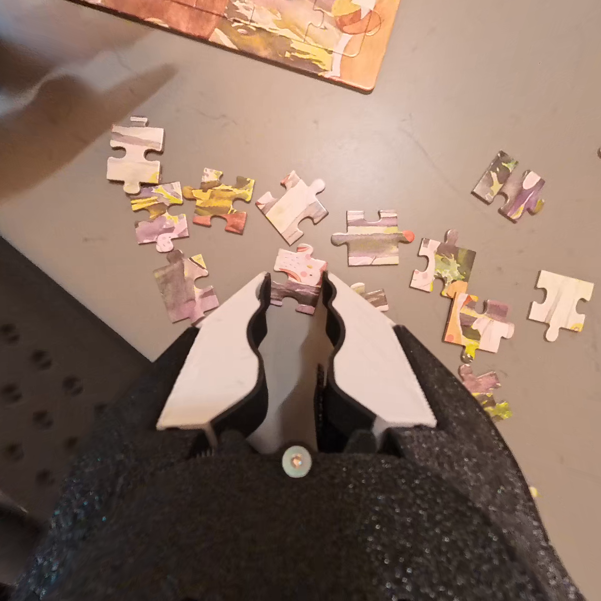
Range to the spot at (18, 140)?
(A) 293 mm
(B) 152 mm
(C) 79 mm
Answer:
B
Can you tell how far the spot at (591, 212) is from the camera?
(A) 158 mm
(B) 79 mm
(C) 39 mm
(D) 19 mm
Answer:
A
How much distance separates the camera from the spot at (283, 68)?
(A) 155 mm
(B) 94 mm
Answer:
A
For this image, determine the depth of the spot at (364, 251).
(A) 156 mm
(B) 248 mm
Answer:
A
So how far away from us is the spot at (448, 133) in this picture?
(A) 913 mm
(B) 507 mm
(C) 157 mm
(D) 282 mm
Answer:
C
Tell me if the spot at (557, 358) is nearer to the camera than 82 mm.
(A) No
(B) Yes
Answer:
A
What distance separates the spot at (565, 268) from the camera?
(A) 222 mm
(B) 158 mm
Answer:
B
